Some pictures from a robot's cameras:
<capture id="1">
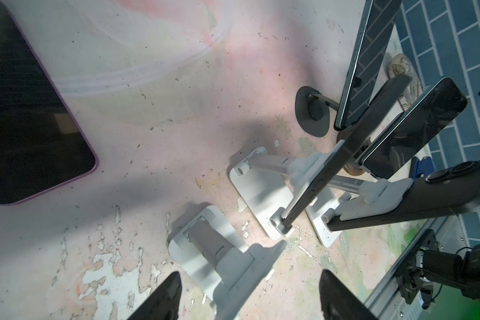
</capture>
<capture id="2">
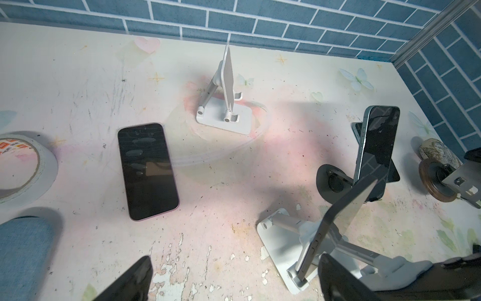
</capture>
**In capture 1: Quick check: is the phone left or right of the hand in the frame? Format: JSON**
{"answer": "right"}

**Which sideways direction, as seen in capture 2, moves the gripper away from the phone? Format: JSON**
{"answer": "right"}

